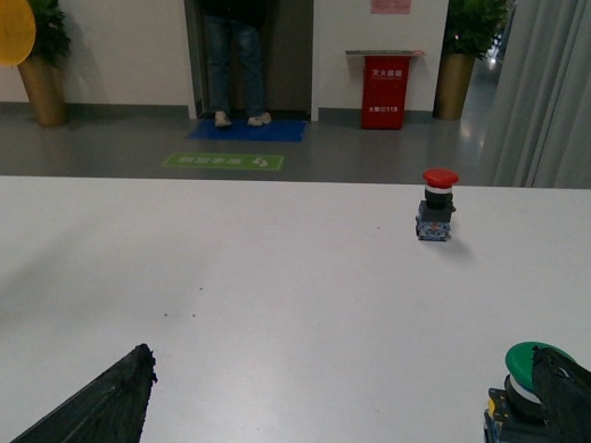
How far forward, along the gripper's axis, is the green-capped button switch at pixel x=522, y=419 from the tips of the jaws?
9.4 cm

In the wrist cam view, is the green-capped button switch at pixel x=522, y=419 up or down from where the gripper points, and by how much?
down 13.1 cm

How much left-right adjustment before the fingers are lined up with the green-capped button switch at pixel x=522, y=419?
right 11.5 cm

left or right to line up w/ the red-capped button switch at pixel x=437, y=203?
right

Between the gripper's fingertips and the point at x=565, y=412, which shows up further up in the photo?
the gripper's fingertips

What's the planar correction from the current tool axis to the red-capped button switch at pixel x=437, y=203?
right 14.1 cm, down 12.3 cm

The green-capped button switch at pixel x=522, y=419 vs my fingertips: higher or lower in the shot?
lower

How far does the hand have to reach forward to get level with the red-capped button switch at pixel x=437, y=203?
37.7 cm

